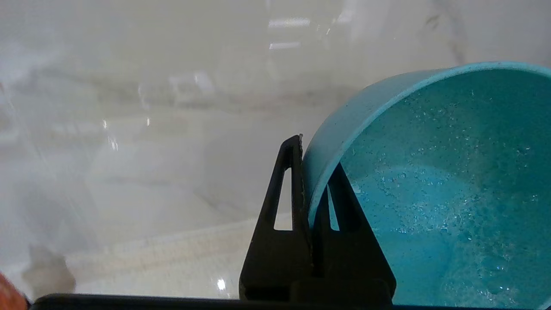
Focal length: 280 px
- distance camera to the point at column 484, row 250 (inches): 6.0
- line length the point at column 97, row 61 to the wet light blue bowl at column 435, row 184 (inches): 14.6
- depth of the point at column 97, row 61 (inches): 13.0
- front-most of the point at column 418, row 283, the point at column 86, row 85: point at column 418, row 283
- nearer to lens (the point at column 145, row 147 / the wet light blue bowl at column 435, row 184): wet light blue bowl at column 435, row 184
